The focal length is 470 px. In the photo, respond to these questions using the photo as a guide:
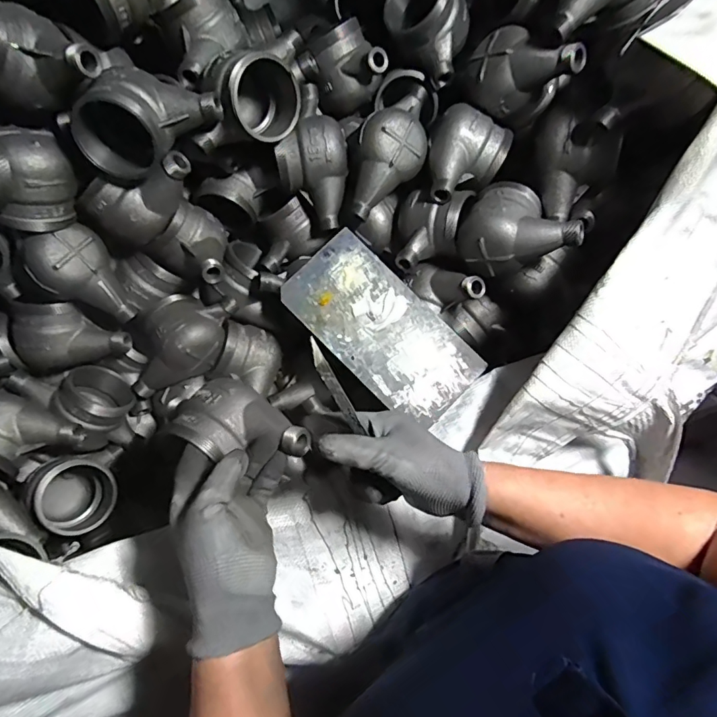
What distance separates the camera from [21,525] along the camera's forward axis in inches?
19.34

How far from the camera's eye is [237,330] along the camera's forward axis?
0.591m

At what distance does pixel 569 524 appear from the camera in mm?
347

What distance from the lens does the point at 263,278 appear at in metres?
0.565

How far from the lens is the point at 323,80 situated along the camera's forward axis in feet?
1.832

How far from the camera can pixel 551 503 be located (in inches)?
13.81

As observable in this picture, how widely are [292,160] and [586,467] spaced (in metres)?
0.495

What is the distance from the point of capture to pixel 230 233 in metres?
0.631

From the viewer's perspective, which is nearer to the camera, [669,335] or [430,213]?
[669,335]

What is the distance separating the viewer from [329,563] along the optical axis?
473 mm

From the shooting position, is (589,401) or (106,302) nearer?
(589,401)

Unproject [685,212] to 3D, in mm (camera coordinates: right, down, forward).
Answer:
(293, -131, 422)

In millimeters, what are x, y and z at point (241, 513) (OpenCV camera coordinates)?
(-89, 117, 358)

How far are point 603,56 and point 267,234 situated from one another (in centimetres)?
41.4

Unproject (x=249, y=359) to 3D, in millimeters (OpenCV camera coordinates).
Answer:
(-137, 1, 594)

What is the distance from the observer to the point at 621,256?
431 millimetres

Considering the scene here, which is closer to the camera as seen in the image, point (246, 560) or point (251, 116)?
point (246, 560)

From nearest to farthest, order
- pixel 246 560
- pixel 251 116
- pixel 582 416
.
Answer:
pixel 246 560
pixel 582 416
pixel 251 116

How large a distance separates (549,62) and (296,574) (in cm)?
56.4

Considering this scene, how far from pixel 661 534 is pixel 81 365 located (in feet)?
2.022

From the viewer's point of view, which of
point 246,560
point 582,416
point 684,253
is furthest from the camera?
point 582,416

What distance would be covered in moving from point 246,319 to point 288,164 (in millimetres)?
199

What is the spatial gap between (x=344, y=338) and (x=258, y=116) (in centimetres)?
27.1
